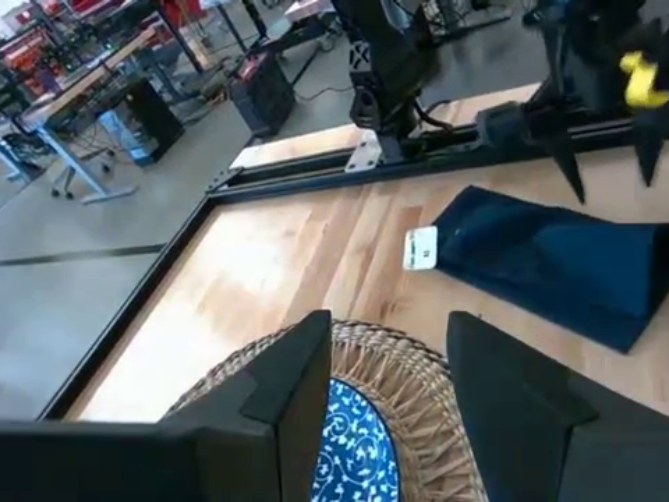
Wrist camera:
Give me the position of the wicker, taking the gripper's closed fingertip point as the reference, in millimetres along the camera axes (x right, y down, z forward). 26, 81, 308
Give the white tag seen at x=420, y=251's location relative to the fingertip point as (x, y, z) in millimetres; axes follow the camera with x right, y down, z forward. 71, -22, 396
